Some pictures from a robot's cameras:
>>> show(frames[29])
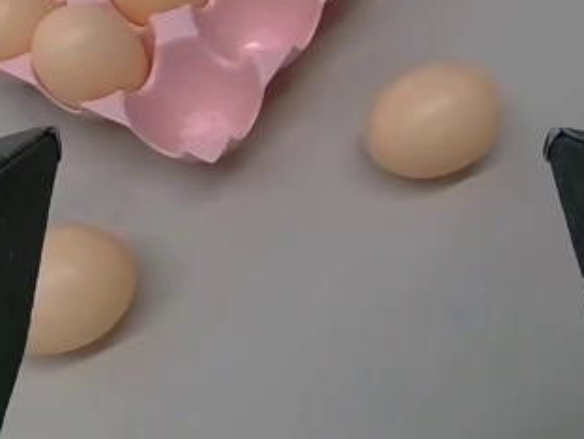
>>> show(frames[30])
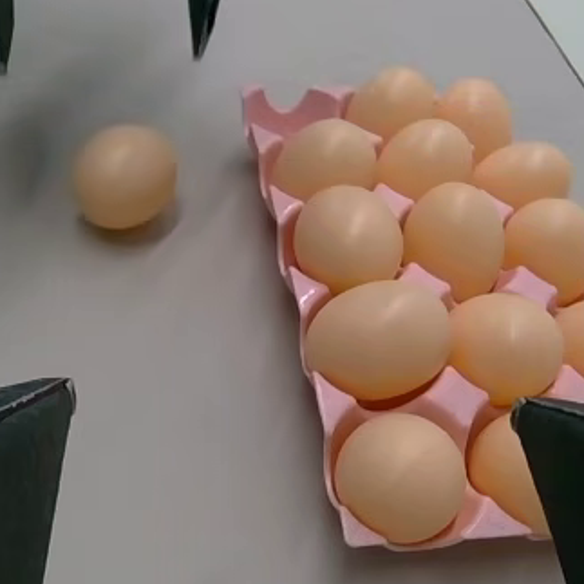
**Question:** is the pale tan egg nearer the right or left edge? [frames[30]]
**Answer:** right

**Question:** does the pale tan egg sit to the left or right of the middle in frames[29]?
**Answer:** left

